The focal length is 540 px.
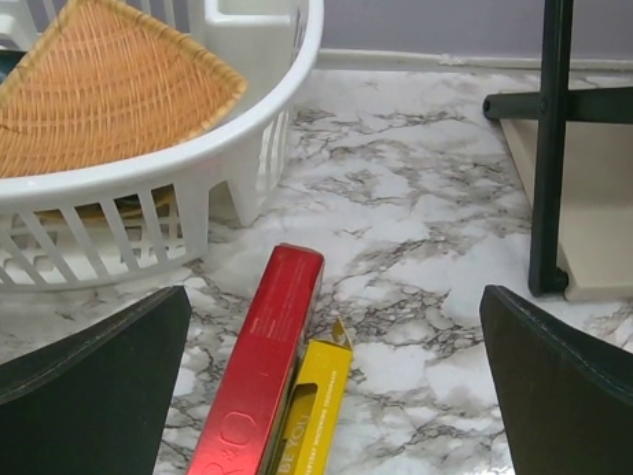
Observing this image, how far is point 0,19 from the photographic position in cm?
52.1

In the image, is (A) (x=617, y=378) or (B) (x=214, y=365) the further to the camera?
(B) (x=214, y=365)

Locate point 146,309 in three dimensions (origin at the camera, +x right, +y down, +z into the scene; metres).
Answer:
(-0.040, 0.017, 0.129)

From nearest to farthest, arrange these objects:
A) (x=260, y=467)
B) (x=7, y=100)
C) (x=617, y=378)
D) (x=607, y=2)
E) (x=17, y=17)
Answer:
1. (x=617, y=378)
2. (x=260, y=467)
3. (x=7, y=100)
4. (x=17, y=17)
5. (x=607, y=2)

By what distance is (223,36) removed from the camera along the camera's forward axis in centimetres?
47.5

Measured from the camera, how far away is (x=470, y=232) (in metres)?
0.490

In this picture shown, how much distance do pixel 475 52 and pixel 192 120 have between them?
0.389 m

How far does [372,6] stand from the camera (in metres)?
0.584

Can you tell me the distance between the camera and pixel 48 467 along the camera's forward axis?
87 mm

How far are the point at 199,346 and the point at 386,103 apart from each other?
0.325m

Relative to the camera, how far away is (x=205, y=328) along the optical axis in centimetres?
42.1

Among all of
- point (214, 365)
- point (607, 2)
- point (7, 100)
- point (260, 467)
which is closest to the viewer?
point (260, 467)

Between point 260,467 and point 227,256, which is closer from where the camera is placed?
point 260,467

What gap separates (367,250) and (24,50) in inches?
15.09

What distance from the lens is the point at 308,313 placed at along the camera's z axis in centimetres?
39.0

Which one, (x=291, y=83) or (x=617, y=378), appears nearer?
(x=617, y=378)

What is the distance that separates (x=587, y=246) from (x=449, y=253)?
0.120m

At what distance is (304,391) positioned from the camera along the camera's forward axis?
0.364 metres

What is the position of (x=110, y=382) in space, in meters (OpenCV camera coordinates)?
(-0.040, 0.028, 0.108)

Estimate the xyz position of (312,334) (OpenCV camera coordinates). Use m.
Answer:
(-0.003, 0.076, 0.424)

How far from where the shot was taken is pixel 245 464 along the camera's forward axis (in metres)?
0.325

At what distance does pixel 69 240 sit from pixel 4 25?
0.274 meters

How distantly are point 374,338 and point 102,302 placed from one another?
213mm
